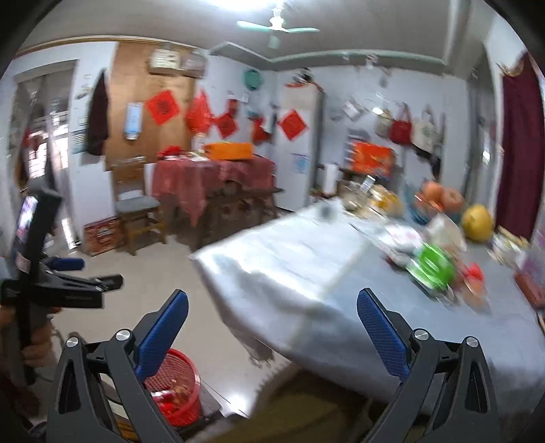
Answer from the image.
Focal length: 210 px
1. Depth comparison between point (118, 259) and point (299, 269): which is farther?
Point (118, 259)
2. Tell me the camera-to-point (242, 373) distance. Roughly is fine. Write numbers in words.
Seventy-seven centimetres
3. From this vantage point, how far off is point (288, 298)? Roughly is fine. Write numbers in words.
Twenty-six centimetres
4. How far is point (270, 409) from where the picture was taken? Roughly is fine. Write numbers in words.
Twenty centimetres
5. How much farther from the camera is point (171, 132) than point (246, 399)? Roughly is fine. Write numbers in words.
One hundred twenty-eight centimetres
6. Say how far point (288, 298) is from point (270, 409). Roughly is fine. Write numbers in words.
Sixteen centimetres
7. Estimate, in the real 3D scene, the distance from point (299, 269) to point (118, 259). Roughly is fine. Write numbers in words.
One hundred eighty-one centimetres
